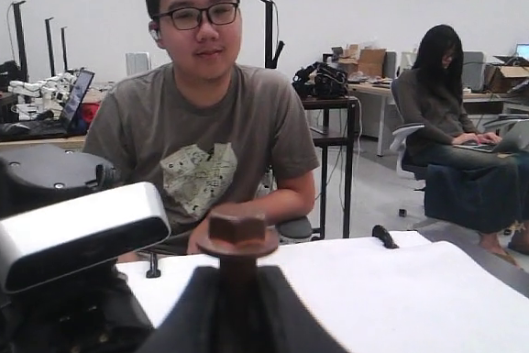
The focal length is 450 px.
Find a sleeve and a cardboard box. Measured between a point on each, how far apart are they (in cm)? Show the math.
Sleeve: pixel (293, 157), depth ≈ 84.6 cm
Cardboard box: pixel (501, 79), depth ≈ 345.9 cm
Gap across the image ≈ 204.4 cm
Depth gap = 345.9 - 84.6 = 261.3 cm
Total distance = sqrt(gap across the image^2 + depth gap^2) = sqrt(204.4^2 + 261.3^2) = 331.7 cm
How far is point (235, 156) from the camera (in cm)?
81.8
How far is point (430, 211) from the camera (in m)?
2.41
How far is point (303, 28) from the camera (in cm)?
425.5
